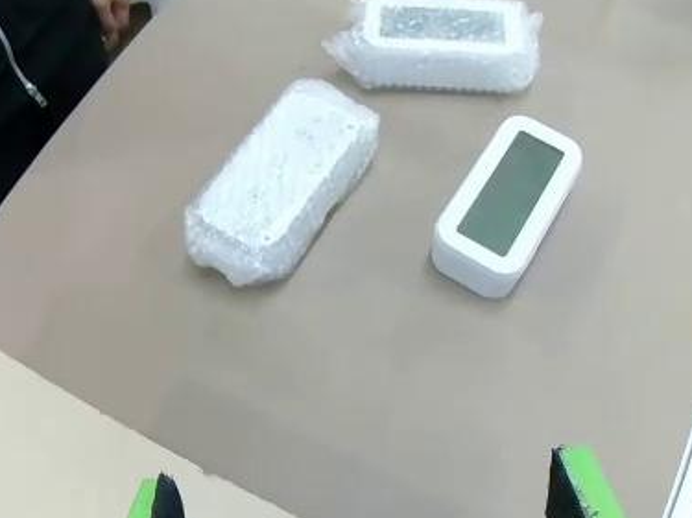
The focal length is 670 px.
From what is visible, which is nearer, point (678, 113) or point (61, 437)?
point (61, 437)

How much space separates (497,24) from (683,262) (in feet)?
0.843

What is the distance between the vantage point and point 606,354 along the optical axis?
47.2 centimetres

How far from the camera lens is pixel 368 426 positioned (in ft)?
1.489

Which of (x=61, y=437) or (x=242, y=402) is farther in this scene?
(x=242, y=402)

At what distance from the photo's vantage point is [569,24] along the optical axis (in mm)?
621

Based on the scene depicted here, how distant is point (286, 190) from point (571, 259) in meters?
0.227

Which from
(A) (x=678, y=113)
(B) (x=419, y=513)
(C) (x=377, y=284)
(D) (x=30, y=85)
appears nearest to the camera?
(B) (x=419, y=513)

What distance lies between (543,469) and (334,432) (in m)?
0.149

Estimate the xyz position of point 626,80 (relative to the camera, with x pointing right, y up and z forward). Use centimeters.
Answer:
(26.9, 17.4, 58.9)

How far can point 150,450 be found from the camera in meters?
0.342

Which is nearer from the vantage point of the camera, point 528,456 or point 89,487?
point 89,487

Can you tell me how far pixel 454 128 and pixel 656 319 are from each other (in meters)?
0.232

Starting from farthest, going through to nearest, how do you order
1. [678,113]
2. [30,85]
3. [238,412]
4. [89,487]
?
[30,85] > [678,113] > [238,412] > [89,487]

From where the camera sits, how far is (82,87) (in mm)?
731

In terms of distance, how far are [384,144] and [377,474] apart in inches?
10.68

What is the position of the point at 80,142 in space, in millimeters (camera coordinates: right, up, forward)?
(-241, 108, 571)

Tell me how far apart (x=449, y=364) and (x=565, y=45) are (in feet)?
1.134

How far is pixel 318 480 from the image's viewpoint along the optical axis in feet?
1.437

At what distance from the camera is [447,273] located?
49.9 centimetres

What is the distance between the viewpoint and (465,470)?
43.8 centimetres

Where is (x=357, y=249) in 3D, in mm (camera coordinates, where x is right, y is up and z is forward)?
(9, 7, 514)

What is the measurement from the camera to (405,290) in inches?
19.64
